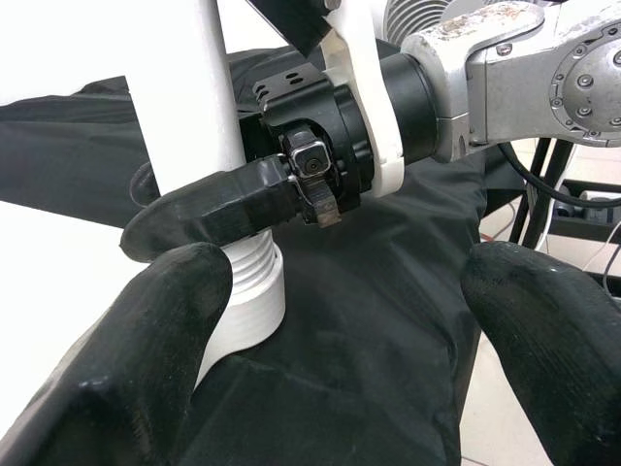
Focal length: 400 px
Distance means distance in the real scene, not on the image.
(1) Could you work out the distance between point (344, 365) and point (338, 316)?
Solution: About 3 centimetres.
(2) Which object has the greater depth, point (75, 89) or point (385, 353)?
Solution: Point (75, 89).
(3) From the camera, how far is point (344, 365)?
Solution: About 18 centimetres.
